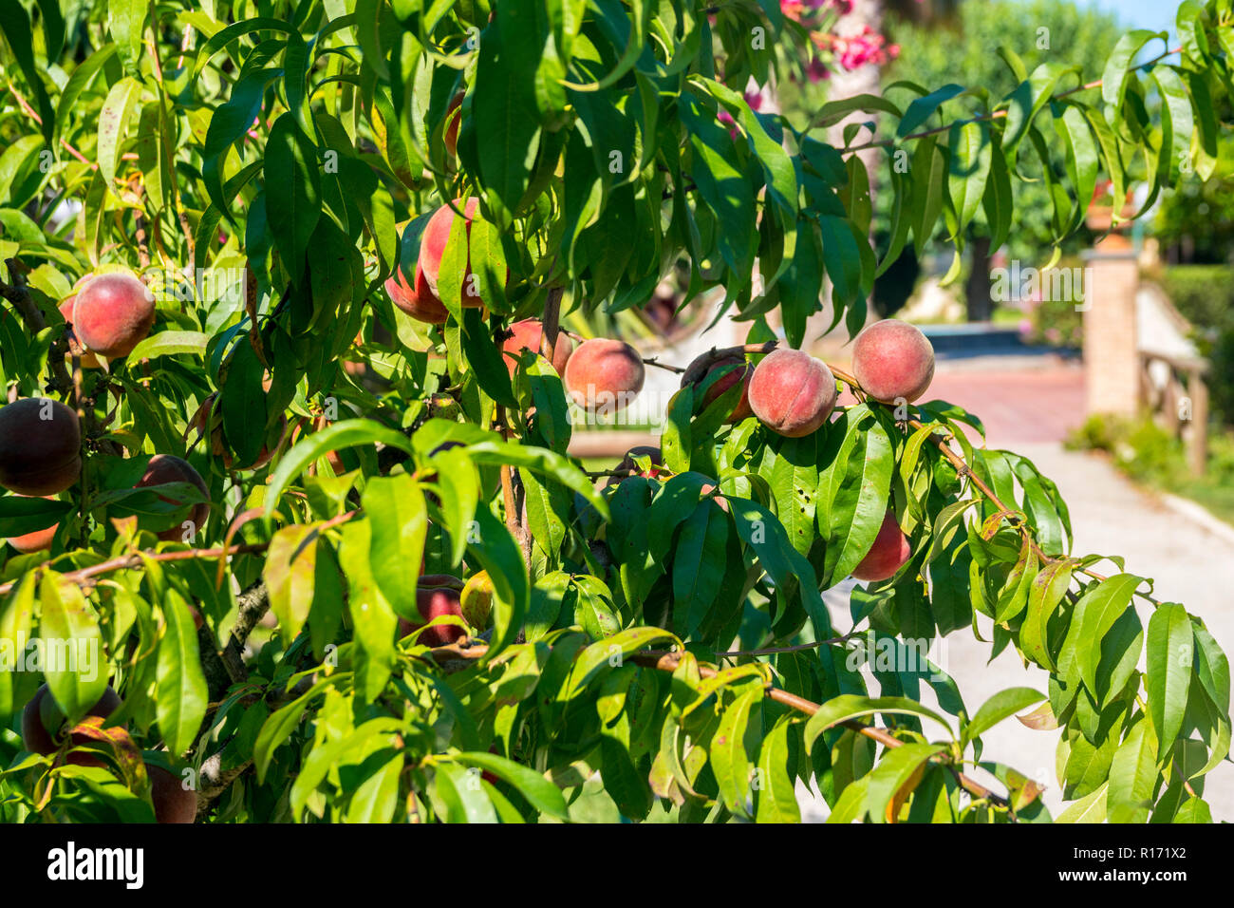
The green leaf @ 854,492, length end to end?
about 0.13 m

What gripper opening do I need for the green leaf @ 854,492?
about 0.05 m

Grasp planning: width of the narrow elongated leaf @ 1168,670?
about 0.03 m

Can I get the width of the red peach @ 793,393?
about 0.07 m

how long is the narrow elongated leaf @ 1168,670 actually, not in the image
about 0.10 m

